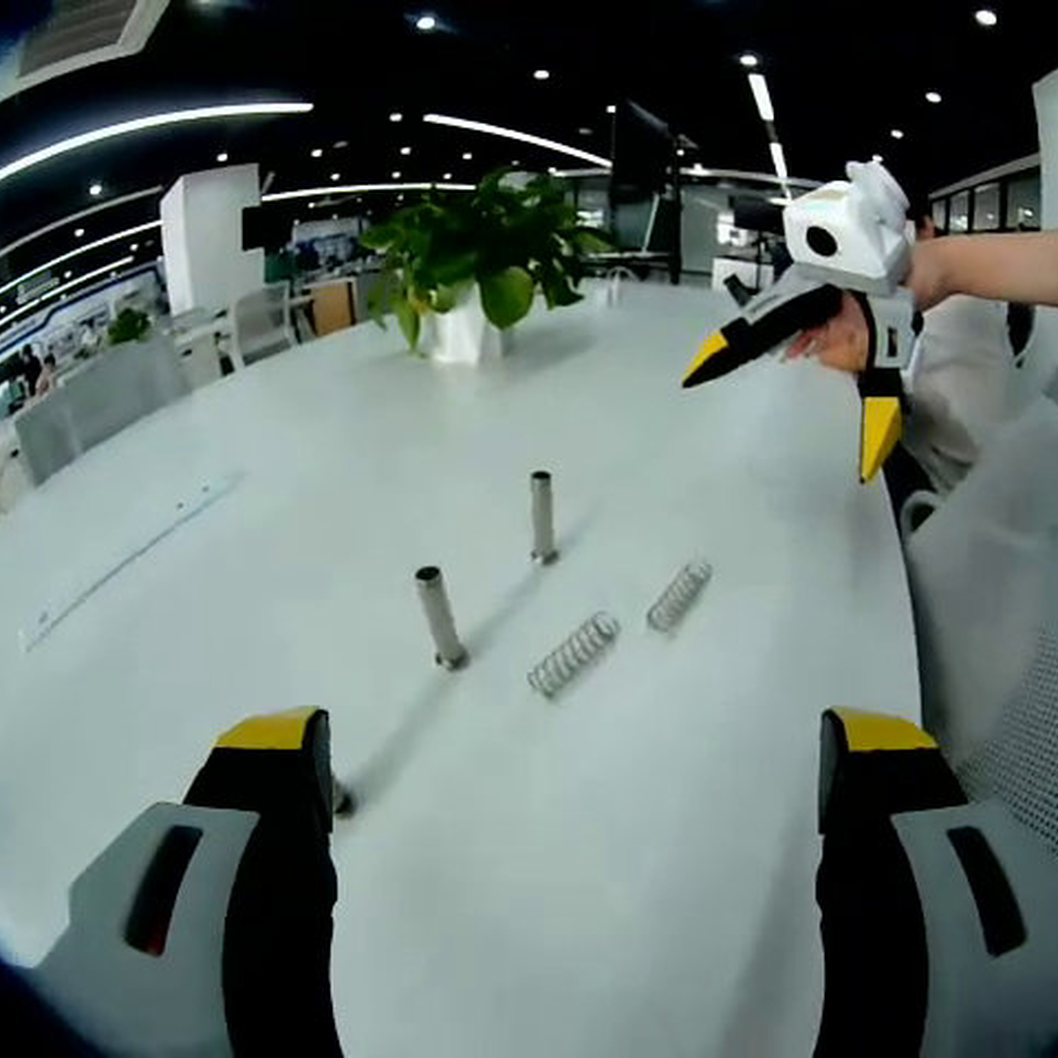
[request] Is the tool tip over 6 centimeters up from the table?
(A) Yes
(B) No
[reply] (A)
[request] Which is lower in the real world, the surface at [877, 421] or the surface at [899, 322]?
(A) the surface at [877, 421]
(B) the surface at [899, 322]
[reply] (A)
